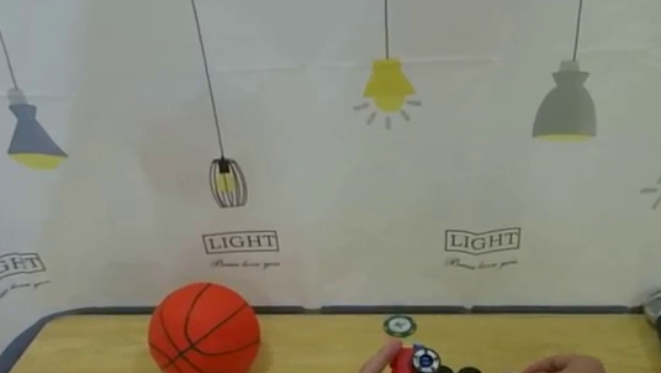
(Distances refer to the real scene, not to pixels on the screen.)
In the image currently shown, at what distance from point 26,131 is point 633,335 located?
2.393ft

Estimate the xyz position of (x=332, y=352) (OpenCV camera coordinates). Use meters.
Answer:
(0.002, 0.217, 0.729)

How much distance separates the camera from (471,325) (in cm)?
74.9

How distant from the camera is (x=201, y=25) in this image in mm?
620

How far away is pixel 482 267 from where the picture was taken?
2.417ft

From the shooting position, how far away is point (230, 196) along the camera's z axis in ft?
2.376

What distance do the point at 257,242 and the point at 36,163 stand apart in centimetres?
26.9

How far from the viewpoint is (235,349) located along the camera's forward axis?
65.5cm

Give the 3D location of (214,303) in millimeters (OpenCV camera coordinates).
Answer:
(-125, 140, 665)

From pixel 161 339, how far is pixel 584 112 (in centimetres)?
51.0

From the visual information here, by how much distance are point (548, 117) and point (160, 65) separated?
40.6cm

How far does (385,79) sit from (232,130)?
0.178m

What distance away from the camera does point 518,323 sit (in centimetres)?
74.9

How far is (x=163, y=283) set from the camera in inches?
31.05

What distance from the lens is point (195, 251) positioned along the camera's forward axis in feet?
2.509

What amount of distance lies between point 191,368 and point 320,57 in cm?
37.5

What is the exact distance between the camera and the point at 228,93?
0.657 metres

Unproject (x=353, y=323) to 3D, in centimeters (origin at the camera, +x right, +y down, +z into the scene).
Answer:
(2.9, 19.4, 78.6)
